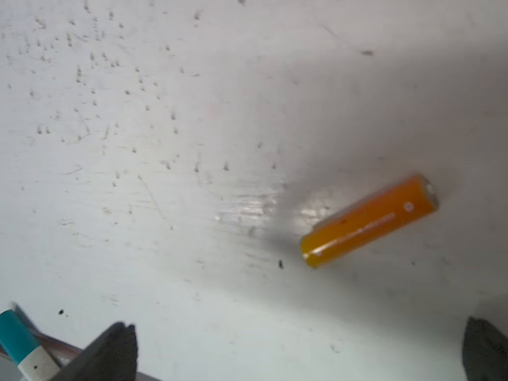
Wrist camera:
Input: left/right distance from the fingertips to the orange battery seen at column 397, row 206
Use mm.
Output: That's 28 mm right.
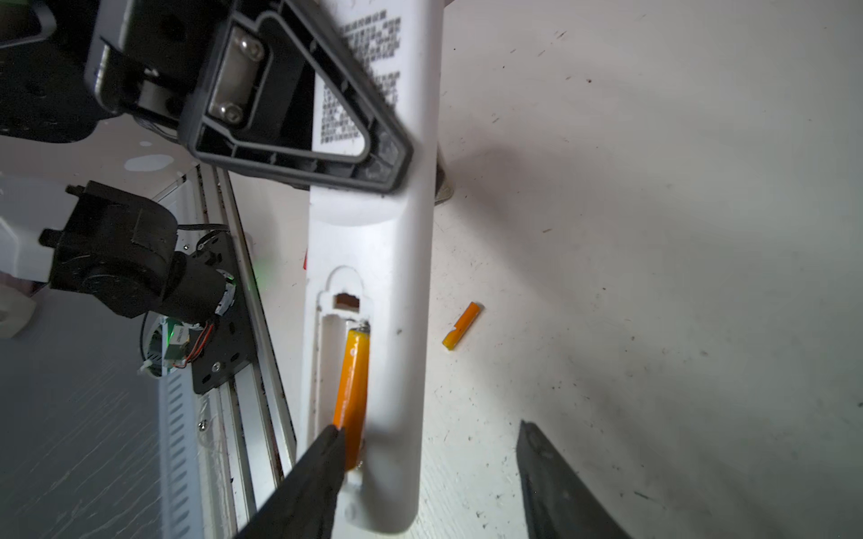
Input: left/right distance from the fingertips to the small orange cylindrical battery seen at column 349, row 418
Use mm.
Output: That's 25 mm left.
